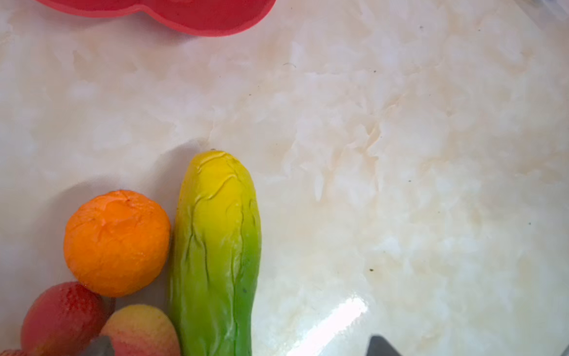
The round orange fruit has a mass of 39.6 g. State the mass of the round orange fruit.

39.6 g

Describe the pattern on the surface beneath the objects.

cream and beige marbling

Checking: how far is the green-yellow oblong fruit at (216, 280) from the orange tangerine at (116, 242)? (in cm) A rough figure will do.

approx 5 cm

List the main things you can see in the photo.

several fruits, a red object and a pale surface

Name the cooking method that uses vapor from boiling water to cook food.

steaming

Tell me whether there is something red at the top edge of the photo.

Yes, part of a red object is visible at the top edge.

